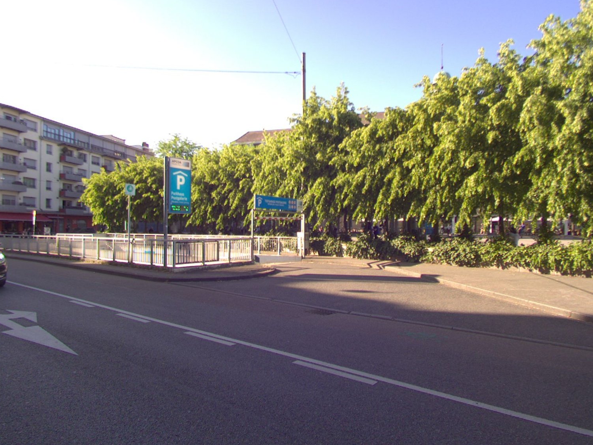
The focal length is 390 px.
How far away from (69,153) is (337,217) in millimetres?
61244

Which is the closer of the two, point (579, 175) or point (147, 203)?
point (579, 175)

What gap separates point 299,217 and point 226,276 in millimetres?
9476

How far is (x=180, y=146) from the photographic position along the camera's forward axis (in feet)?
169

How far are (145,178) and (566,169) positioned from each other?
2896cm

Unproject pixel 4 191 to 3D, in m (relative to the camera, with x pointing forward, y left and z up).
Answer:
(51.46, 40.53, 4.11)

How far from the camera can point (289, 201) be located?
1847 cm

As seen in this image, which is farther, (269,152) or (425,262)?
(269,152)

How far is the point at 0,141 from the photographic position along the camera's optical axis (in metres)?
51.3

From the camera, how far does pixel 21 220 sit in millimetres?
52342

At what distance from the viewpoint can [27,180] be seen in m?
56.0

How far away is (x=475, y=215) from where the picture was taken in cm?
1500

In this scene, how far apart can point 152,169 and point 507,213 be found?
26768 mm

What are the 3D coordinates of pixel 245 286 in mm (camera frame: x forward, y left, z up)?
(10952, 1447, -1754)

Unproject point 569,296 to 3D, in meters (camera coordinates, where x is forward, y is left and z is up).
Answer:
(9.01, -5.89, -1.56)

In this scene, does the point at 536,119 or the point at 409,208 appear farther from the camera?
the point at 409,208

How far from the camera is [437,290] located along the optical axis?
1035cm

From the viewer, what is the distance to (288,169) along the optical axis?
1998 cm

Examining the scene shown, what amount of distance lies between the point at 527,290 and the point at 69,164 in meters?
68.6

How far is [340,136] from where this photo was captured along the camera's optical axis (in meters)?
19.5

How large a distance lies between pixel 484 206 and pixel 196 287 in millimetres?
10314

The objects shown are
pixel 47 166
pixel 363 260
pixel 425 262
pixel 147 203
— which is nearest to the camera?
pixel 425 262

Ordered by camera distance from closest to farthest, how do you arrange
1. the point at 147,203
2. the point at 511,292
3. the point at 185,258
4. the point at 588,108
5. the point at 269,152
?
1. the point at 511,292
2. the point at 588,108
3. the point at 185,258
4. the point at 269,152
5. the point at 147,203
